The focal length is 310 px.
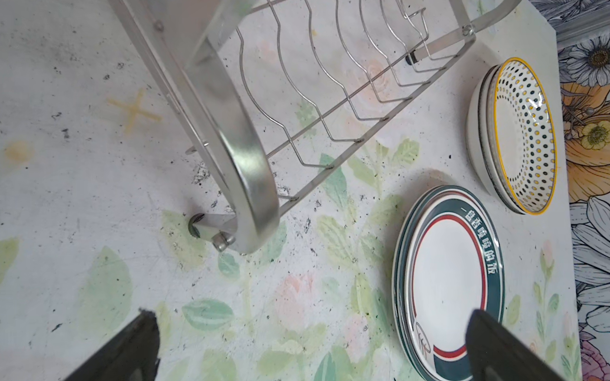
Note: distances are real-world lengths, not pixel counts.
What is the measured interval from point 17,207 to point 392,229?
0.30 m

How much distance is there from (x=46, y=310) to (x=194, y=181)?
0.334 ft

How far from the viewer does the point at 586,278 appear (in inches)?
25.90

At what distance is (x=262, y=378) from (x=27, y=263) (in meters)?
0.17

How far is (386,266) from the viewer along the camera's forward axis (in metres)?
0.33

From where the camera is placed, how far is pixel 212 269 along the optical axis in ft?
0.77

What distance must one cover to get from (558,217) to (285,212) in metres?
0.61

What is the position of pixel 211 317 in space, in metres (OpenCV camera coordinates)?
(-0.065, 0.082, 0.234)

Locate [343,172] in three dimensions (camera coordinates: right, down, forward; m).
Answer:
(0.039, -0.018, 0.306)

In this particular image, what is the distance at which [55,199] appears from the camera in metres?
0.19

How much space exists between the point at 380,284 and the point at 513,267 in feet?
0.95

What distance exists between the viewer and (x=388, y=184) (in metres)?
0.34

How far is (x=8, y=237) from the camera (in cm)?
17.7

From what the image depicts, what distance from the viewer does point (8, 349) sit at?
0.18 m

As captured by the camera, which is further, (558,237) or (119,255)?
(558,237)

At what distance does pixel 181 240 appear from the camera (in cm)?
22.3

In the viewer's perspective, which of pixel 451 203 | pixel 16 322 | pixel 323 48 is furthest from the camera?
pixel 451 203

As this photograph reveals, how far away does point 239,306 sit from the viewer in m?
0.24

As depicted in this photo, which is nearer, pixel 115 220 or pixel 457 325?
pixel 115 220

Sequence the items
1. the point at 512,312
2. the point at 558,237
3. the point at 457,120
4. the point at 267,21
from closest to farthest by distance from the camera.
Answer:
the point at 267,21
the point at 457,120
the point at 512,312
the point at 558,237

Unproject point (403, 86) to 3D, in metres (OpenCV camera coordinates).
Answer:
(0.118, -0.117, 0.357)

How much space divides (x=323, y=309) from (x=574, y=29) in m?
0.87

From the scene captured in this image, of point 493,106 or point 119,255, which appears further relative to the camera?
point 493,106
